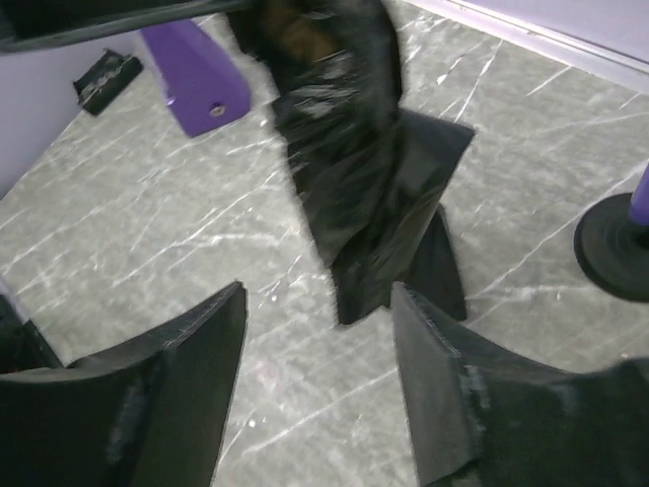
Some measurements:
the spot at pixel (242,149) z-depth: 22.5 inches.
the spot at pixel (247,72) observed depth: 24.2 inches.
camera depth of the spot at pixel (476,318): 16.6 inches.
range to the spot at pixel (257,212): 20.9 inches.
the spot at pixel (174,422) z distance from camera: 3.3 inches.
